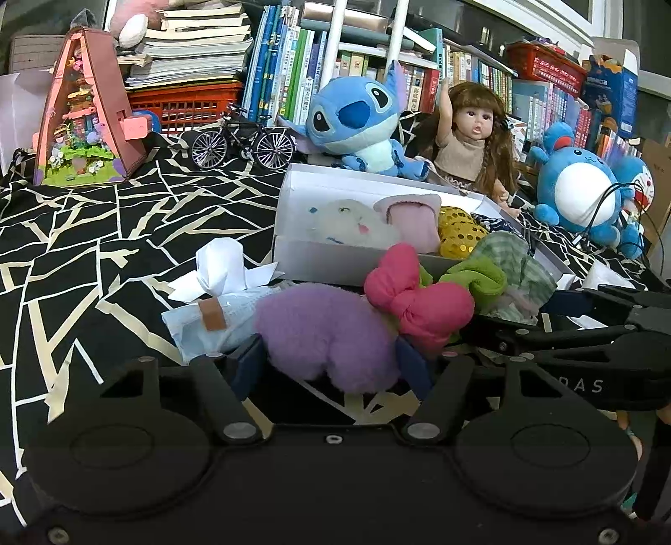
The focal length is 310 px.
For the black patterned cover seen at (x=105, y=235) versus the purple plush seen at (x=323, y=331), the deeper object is the black patterned cover.
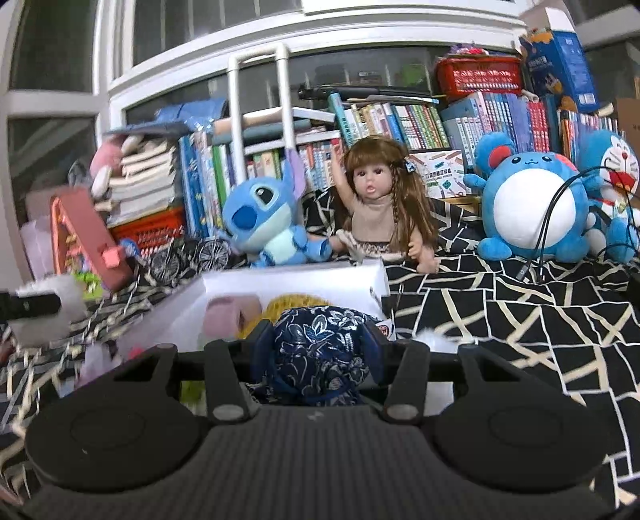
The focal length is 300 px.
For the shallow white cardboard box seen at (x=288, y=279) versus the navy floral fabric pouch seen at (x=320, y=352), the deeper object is the shallow white cardboard box.
